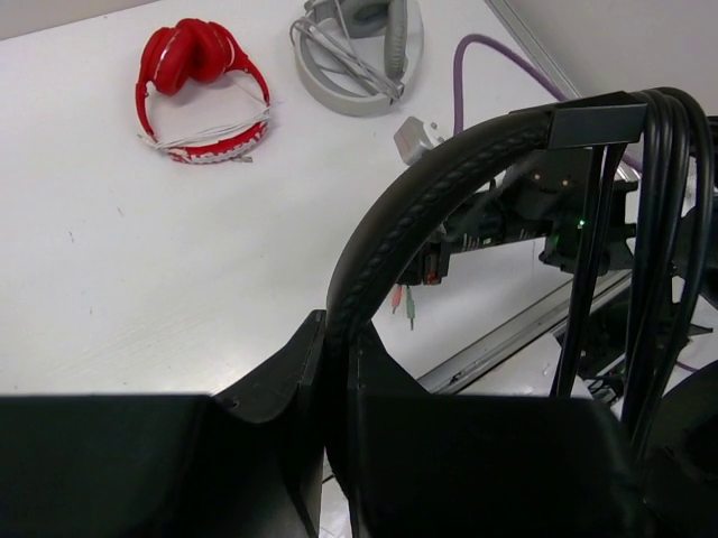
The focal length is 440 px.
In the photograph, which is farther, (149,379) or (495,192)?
(149,379)

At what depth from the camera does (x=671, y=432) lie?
15.7 cm

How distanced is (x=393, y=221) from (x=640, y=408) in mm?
86

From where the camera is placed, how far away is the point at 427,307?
1.987 ft

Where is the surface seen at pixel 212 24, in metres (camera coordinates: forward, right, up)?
(0.604, -0.203, 0.345)

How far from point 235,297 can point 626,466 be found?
1.833ft

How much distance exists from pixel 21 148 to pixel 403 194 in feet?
2.18

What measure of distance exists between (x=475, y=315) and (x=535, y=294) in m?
0.10

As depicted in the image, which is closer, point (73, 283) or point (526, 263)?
point (73, 283)

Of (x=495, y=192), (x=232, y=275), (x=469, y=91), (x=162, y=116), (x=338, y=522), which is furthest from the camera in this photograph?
(x=469, y=91)

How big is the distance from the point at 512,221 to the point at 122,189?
0.49 meters

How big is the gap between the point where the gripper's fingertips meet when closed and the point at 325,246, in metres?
0.46

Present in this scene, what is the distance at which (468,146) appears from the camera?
0.10 meters

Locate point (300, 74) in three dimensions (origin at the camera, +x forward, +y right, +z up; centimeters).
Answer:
(67.0, -9.0, 30.3)

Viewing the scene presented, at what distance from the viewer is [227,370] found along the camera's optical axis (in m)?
0.53

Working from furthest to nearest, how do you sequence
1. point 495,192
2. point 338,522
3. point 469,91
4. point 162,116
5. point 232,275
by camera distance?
point 469,91
point 162,116
point 232,275
point 338,522
point 495,192

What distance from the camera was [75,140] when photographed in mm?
586

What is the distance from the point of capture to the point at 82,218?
557 millimetres

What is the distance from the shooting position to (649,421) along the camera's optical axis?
0.12 m

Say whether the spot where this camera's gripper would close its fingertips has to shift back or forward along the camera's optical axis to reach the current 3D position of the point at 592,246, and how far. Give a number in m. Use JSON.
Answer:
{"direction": "back", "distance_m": 0.021}

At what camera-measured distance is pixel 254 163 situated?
24.60 inches

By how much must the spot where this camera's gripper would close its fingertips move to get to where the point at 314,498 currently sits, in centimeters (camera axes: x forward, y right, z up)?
(-6.3, -0.3, -2.8)

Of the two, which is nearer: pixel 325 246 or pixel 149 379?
pixel 149 379

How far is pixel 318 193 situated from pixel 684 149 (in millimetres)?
552

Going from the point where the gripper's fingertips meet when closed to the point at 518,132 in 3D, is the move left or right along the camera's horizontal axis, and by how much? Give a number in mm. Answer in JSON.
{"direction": "right", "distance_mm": 42}

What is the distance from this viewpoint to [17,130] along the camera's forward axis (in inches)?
22.70

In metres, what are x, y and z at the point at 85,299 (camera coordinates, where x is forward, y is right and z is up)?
(0.527, -0.330, -0.032)
